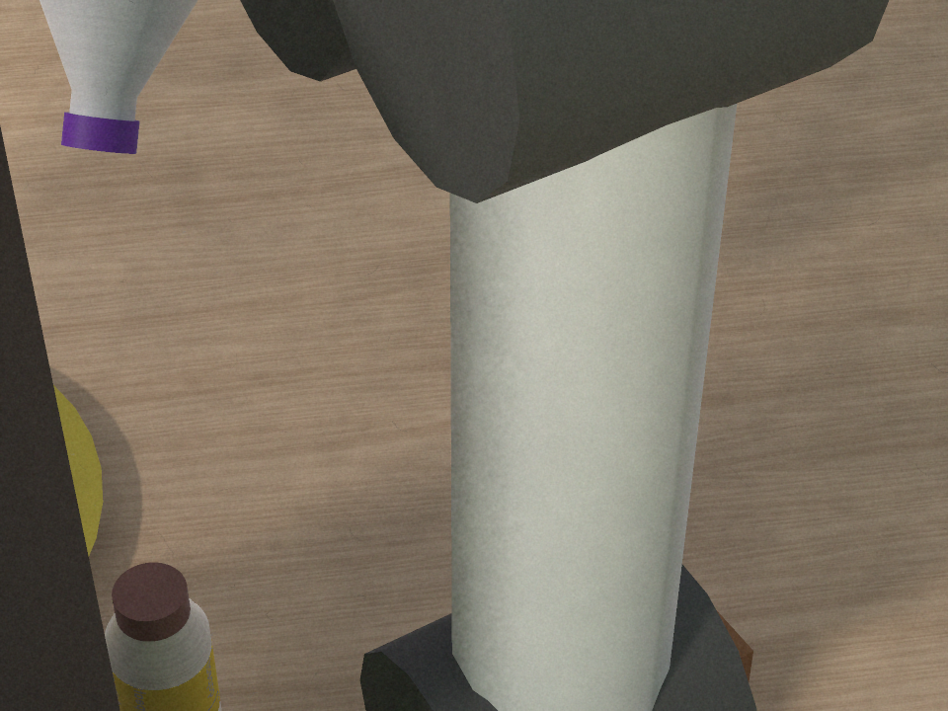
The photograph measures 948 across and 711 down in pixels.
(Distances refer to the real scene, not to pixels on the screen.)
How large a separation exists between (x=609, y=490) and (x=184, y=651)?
296 millimetres

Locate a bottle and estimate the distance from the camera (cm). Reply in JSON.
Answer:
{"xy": [160, 644], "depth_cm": 83.2}

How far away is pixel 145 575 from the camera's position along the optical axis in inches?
33.00

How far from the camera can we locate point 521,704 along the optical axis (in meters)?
0.677

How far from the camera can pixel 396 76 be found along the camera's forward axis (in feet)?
1.685

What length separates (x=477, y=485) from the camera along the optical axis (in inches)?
24.25

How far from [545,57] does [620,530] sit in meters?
0.198

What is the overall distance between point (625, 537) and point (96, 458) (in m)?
0.427

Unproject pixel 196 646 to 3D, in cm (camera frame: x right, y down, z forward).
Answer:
(-11.2, 11.7, 84.3)

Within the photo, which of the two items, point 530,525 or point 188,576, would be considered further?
point 188,576

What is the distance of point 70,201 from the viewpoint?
1.139m

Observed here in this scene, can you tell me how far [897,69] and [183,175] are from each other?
41.9 centimetres

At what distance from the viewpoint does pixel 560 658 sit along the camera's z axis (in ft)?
2.146

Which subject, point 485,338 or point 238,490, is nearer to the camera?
point 485,338

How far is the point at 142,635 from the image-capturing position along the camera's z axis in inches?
32.62

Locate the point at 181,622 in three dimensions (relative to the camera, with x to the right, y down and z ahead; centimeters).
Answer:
(-11.7, 10.7, 83.3)

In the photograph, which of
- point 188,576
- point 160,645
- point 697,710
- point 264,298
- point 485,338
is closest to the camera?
point 485,338

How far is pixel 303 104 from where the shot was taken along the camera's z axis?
1200 millimetres
